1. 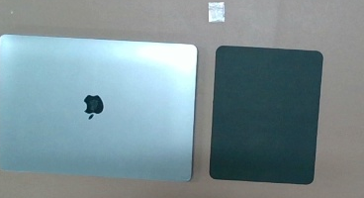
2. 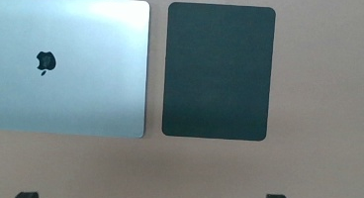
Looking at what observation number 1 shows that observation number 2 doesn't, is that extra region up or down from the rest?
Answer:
up
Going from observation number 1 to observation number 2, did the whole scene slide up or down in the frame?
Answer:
up
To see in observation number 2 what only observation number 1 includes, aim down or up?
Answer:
up
